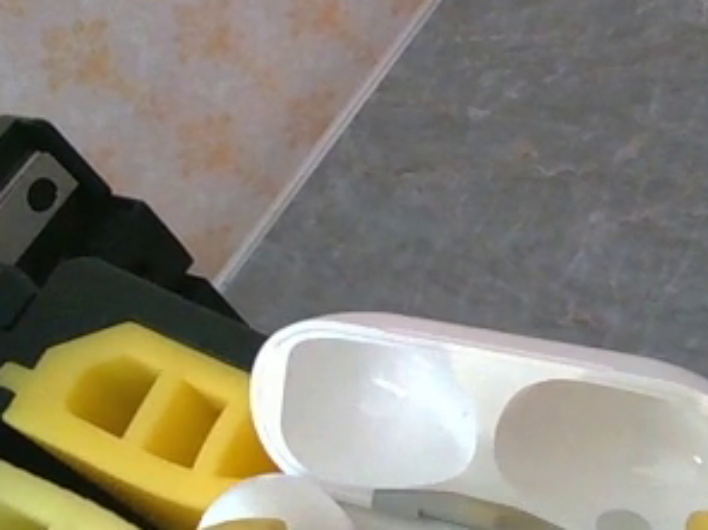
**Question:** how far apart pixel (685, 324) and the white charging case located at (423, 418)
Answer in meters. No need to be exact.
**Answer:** Roughly 0.38m

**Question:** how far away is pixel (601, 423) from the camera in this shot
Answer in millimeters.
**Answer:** Roughly 98mm

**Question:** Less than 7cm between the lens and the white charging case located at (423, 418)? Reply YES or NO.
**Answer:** NO

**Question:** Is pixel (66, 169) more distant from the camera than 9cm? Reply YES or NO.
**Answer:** YES

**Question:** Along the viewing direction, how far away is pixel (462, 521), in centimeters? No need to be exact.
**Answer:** Roughly 11cm

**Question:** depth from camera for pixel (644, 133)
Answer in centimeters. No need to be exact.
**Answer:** Roughly 52cm

